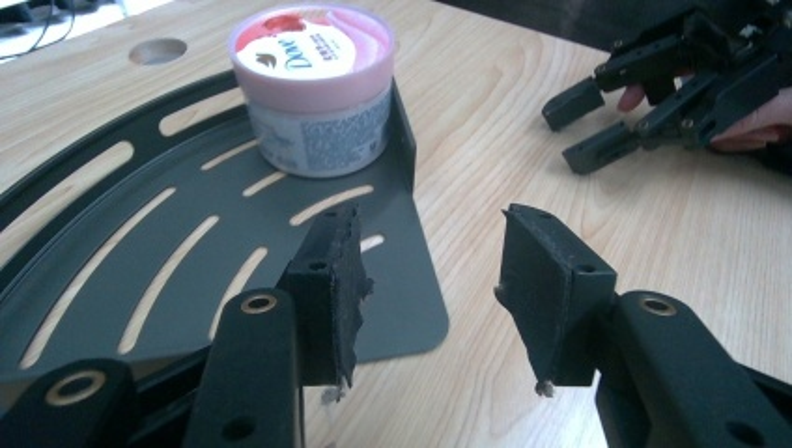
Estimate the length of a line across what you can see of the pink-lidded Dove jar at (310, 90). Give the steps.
Physical span ≈ 8.3 cm
Opposite edges: (243, 90), (389, 90)
Apparent span = 389 - 243 = 146 px
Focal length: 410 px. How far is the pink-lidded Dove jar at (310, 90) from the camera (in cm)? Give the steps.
Depth = focal length · physical span / apparent span = 410 · 8.3 / 146 = 23.3 cm
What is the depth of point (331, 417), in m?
0.17
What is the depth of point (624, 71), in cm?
27.2
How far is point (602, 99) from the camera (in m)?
0.29
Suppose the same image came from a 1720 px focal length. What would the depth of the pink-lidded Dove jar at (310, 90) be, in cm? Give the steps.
Depth = focal length · physical span / apparent span = 1720 · 8.3 / 146 = 97.8 cm
